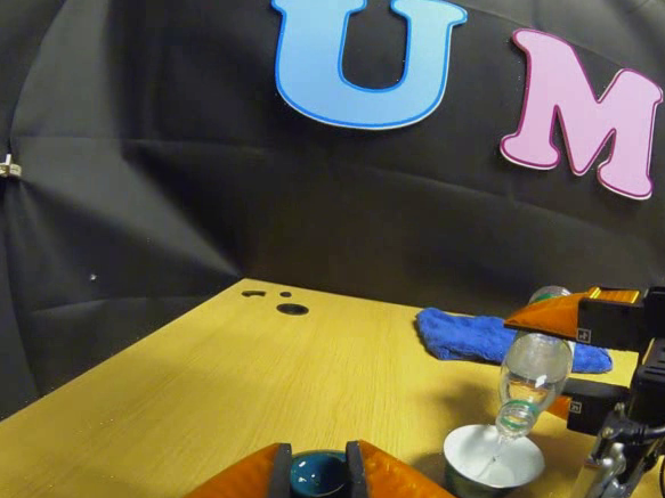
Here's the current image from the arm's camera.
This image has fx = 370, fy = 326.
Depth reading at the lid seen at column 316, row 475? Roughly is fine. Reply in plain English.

It's 11 cm away.

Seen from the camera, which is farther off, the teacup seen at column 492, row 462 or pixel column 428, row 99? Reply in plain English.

Pixel column 428, row 99 is the farther one.

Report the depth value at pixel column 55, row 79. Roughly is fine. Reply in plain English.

Maybe 46 cm.

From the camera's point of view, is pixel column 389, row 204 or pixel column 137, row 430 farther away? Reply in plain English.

Pixel column 389, row 204 is the more distant one.

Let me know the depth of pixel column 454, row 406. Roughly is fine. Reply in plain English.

About 34 cm from the camera.

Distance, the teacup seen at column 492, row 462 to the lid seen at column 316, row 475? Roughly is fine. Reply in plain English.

Estimated: 17 cm.

